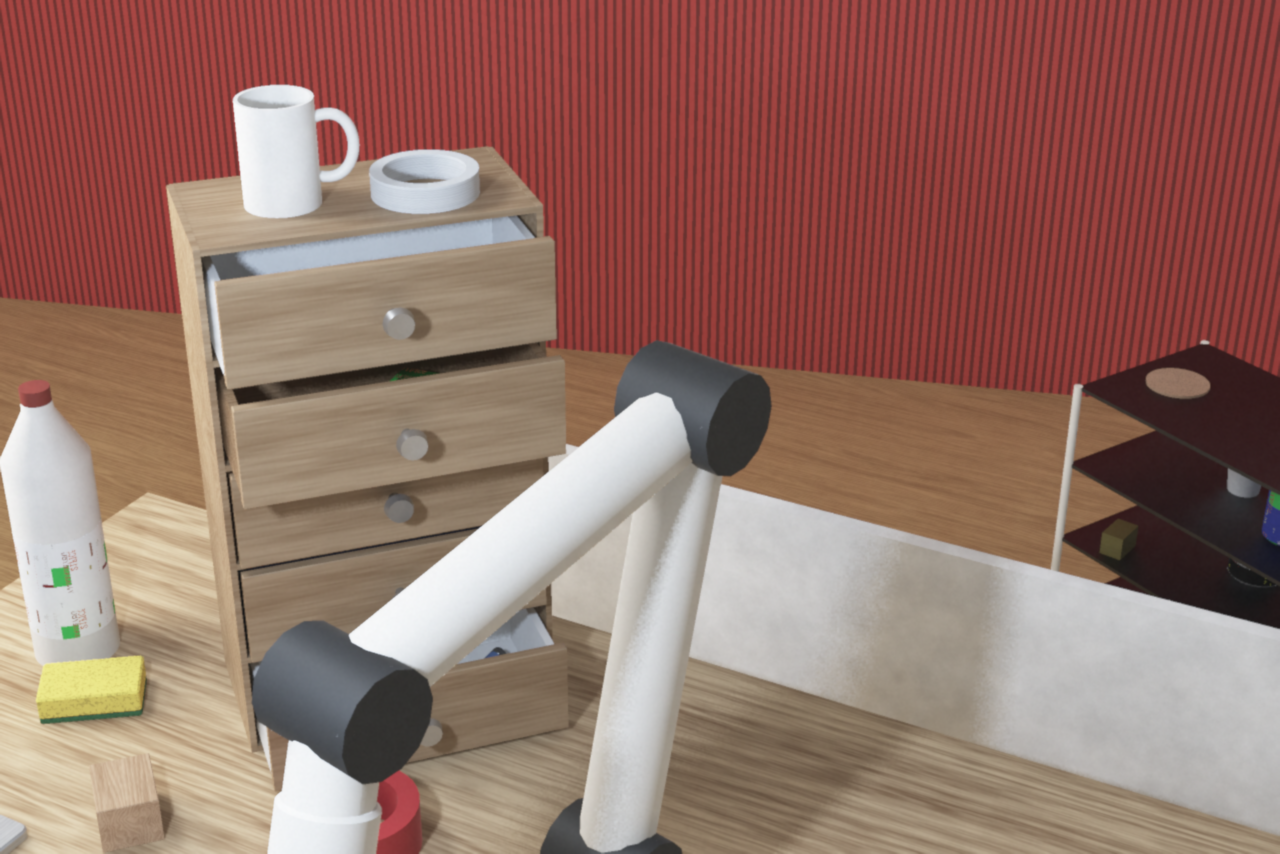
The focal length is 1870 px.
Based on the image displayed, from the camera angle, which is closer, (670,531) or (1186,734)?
(670,531)

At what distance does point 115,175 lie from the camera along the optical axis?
4487 mm

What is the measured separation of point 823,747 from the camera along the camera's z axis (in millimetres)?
1844

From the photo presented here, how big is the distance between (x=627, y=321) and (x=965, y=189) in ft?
2.785

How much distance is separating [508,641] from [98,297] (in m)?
2.984

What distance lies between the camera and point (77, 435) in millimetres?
1880

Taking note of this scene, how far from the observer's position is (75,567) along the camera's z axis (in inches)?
74.84

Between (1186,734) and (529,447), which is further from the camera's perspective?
(1186,734)

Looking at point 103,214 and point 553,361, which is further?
point 103,214

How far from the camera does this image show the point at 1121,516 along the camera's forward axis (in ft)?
9.853

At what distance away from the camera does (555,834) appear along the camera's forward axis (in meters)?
1.529

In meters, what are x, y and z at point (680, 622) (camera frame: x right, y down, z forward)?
(0.031, 0.152, 1.450)

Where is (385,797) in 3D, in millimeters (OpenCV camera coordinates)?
(-236, 343, 1730)

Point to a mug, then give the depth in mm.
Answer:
(285, 150), 1622 mm

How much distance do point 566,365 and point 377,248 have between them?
2.634 meters

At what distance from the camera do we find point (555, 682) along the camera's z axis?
1.828 meters

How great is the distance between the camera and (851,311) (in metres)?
4.272

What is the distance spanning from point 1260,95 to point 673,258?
1.316 metres

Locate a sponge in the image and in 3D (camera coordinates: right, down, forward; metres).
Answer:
(92,690), at (-0.549, 0.264, 1.872)
